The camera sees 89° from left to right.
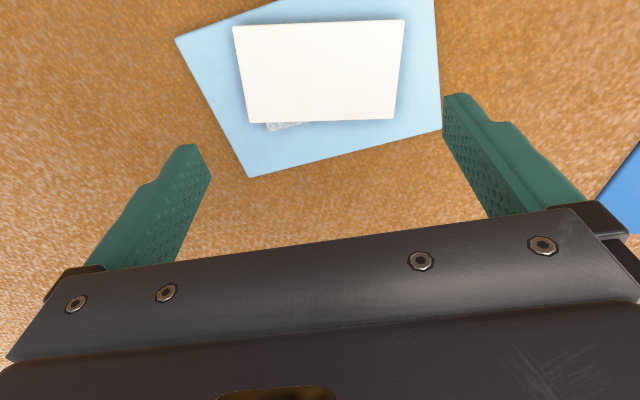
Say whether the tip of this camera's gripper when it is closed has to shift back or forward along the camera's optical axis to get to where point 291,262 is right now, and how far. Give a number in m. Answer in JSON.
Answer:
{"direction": "back", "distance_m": 0.085}

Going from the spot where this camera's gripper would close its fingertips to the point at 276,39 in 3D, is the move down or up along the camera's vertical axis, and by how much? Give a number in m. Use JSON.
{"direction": "up", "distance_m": 0.057}

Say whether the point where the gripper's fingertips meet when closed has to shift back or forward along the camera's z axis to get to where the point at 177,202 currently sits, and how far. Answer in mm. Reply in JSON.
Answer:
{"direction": "back", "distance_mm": 21}

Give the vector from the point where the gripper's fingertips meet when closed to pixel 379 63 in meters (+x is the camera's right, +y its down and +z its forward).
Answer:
(0.034, -0.048, 0.031)

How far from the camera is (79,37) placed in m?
0.183

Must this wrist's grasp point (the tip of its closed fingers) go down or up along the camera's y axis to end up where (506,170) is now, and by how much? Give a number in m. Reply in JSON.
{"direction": "down", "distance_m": 0.019}

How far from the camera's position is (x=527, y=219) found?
0.203 ft

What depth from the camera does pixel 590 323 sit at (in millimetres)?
45

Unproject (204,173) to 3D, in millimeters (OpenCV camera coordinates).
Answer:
(-55, -13, 156)

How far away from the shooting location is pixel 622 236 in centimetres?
6.9

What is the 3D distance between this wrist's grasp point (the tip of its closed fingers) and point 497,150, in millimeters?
76

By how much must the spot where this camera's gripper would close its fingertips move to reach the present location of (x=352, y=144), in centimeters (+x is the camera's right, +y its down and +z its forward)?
(2.3, -1.0, 7.3)

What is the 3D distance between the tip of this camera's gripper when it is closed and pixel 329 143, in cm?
7.3

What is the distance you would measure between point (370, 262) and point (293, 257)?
0.016 metres

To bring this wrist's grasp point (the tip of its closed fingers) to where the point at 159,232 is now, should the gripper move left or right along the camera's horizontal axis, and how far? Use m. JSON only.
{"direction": "left", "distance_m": 0.055}

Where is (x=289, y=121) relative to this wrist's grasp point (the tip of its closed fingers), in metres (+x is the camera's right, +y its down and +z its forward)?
(-0.018, -0.021, 0.053)

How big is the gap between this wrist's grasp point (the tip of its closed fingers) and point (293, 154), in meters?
0.080

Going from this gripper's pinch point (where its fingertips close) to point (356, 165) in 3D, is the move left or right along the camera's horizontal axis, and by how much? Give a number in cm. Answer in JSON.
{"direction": "right", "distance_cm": 2.8}

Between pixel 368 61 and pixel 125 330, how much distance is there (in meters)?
0.168

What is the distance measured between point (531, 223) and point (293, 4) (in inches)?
6.33
